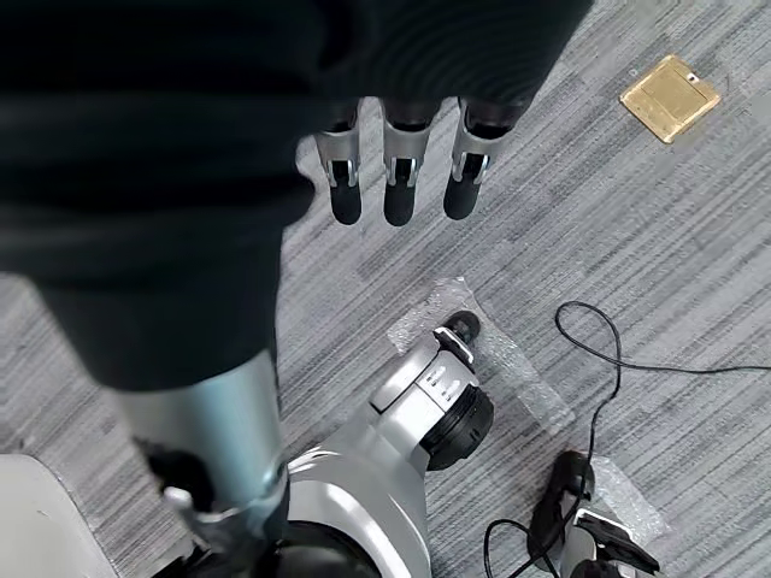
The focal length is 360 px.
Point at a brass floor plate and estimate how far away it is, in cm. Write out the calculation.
Pixel: (670, 96)
Edge pixels: (642, 121), (696, 76)
Size in the image = sqrt((696 - 642)^2 + (121 - 76)^2) = 70 px
Real size ≈ 11.6 cm
Depth = focal length * real size / size in the image = 360 * 11.6 / 70 = 59.7 cm
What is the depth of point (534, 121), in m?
0.655
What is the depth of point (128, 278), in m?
0.086
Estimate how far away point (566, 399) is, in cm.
63.1
